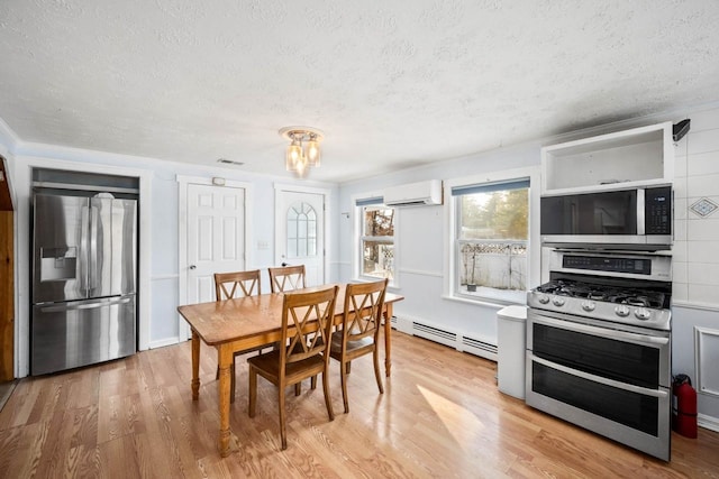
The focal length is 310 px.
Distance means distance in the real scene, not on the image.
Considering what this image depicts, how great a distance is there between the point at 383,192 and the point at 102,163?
3.27 m

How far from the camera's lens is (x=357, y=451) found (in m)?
1.94

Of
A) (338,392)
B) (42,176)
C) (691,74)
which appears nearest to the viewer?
(691,74)

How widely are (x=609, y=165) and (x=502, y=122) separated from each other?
0.97 m

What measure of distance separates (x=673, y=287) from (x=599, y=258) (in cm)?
47

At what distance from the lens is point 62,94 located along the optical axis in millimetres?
1987

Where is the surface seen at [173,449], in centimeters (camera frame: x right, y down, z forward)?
(-116, 132, 196)

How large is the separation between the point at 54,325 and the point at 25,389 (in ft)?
1.79

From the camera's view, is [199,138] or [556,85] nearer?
[556,85]

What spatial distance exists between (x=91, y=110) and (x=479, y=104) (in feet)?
9.03

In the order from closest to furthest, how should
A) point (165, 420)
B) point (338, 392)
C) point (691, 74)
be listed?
point (691, 74) → point (165, 420) → point (338, 392)

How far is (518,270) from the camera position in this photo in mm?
3275

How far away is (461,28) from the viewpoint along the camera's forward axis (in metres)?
1.35

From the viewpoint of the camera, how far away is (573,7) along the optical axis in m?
1.23

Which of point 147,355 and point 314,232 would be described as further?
point 314,232

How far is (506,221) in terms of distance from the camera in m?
3.32

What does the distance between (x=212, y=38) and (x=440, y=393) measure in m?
2.86

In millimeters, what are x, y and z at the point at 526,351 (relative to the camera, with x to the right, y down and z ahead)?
(1303, 877, 2443)

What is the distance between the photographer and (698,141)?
2.19 metres

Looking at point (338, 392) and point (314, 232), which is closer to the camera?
point (338, 392)

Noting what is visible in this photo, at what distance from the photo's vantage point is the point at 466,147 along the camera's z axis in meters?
3.21

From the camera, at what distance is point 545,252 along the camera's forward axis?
288cm

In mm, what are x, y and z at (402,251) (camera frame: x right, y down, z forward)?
(595, 170, 4309)
